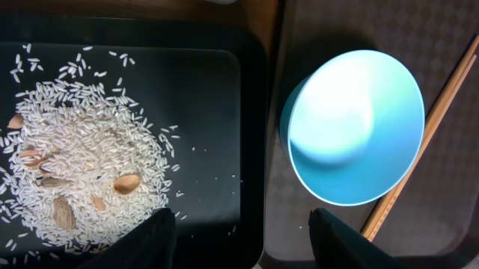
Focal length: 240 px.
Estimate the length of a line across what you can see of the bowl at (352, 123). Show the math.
Real size ≈ 12.3 cm
Opposite edges: (296, 173), (415, 82)
Size in the image = sqrt((415 - 296)^2 + (173 - 82)^2) = 150 px
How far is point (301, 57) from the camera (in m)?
0.212
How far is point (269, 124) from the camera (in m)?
0.216
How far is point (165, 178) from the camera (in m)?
0.201
